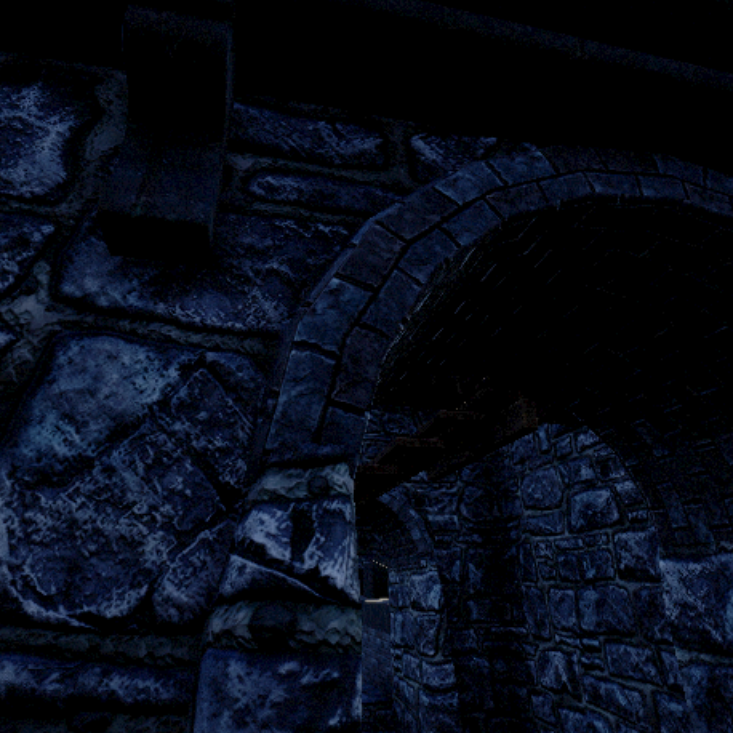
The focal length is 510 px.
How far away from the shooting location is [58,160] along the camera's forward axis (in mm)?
1725

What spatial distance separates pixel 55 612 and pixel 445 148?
2083 mm

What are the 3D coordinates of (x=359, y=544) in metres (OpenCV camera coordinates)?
(-0.30, 7.06, 20.64)

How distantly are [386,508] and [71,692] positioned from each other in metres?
8.71

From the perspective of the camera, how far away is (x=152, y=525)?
138 centimetres

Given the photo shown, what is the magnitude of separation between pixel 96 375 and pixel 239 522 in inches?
23.5

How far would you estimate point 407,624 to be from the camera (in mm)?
9660

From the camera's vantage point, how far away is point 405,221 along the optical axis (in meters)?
1.85

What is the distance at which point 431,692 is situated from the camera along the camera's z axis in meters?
8.43

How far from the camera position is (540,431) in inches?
340

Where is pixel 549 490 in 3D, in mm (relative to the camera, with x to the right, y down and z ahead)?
(2929, 1971, 8264)

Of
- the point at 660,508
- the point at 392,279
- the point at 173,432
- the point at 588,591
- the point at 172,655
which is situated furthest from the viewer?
the point at 588,591

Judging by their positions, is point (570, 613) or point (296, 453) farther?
point (570, 613)

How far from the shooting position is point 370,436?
10031 mm

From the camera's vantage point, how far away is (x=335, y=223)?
1.88 m

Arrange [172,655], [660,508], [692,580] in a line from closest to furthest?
[172,655]
[692,580]
[660,508]

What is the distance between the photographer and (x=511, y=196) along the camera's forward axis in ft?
6.62

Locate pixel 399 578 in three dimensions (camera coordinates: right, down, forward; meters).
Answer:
(0.65, 4.20, 10.35)

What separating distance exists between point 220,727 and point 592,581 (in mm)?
7261

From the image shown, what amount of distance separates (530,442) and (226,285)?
8103 mm

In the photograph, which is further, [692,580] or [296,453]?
[692,580]

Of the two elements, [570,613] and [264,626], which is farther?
[570,613]

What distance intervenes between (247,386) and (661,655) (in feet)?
21.4
